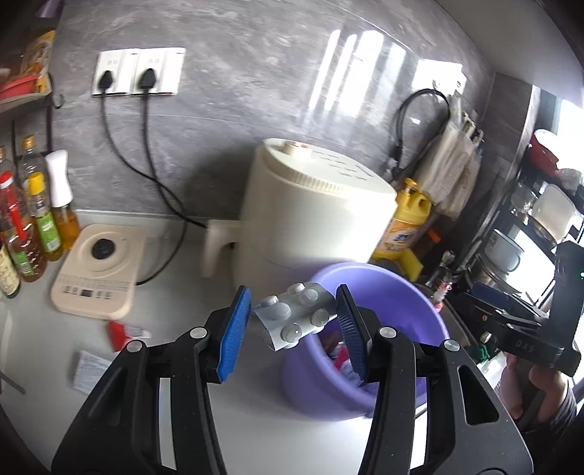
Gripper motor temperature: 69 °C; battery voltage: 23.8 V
Question: What's the depth to the silver pill blister pack at (296, 316)? Roughly is fine.
Answer: About 11cm from the camera.

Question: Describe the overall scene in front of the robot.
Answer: A black gripper holds a silver blister pack by the opening of a purple bin on a white counter. Behind it are a large cream appliance, a flat cream device with a dark round knob and some bottles, against a grey marbled wall with plugged-in cables. Racks with kitchen items stand on the right, where a person's hand is also partly visible.

Question: If I'm looking through this camera, how far away is the purple trash bin at (383, 289)? Roughly is fine.
Answer: It's 29cm away.

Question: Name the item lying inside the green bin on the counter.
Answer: The bin is purple, not green; it has some colourful packaging inside.

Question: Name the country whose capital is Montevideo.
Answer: Montevideo is the capital of Uruguay.

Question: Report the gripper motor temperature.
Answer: 69 °C

Question: What distance is the cream air fryer at (313, 204) from the camera at? Roughly is fine.
Answer: Around 24cm.

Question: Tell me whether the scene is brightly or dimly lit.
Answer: Brightly lit, with reflections on the wall.

